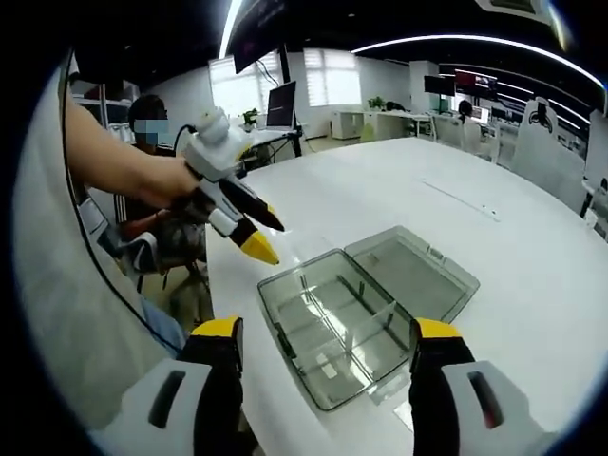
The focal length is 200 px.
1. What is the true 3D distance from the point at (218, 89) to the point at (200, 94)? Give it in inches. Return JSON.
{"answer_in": 15.7}
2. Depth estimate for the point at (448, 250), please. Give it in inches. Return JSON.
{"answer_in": 11.4}
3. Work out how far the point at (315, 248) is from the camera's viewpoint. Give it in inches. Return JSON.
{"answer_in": 13.2}
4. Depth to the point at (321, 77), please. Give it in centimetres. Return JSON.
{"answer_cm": 379.8}
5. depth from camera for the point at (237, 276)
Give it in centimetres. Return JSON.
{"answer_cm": 29.8}
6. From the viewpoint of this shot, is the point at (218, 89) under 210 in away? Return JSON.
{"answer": true}
